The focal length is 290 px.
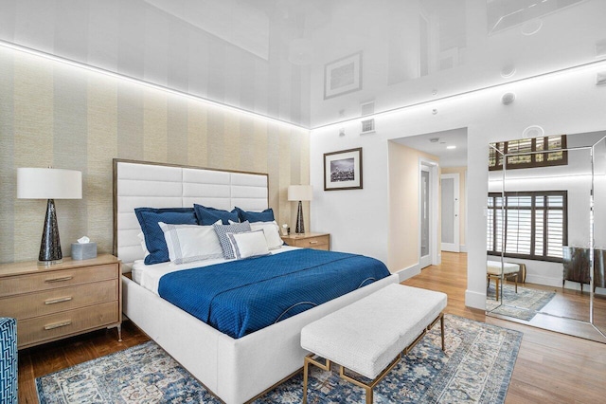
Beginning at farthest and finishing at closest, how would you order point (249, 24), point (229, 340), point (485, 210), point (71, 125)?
point (485, 210)
point (71, 125)
point (249, 24)
point (229, 340)

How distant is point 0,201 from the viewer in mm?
2461

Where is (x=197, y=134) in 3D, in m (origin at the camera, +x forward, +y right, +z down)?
(3.73, -1.36, -0.87)

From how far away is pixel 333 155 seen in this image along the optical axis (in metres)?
4.88

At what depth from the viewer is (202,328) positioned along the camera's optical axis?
181cm

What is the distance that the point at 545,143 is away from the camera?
3023 mm

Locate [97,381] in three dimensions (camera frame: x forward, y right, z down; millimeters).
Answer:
(2004, -1425, 1242)

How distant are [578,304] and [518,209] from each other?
1047 mm

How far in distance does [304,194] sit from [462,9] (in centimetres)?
308

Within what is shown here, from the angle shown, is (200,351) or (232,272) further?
(232,272)

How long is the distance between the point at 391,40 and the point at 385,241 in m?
2.75

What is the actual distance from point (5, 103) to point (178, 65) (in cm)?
147

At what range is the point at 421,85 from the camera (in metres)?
3.27

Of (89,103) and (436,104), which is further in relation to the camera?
(436,104)

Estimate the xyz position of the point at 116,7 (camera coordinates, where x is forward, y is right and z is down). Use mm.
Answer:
(2016, -1295, -1355)

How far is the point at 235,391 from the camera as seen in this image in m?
1.59

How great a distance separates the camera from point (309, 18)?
6.83 ft

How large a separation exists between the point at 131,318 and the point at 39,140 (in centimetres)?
182

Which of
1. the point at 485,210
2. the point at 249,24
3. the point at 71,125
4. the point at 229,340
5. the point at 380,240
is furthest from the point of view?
the point at 380,240

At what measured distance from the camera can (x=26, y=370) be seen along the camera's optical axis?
2.13 meters

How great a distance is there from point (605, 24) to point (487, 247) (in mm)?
2218

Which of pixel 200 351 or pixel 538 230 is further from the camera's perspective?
pixel 538 230

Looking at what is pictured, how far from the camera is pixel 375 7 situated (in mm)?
1956
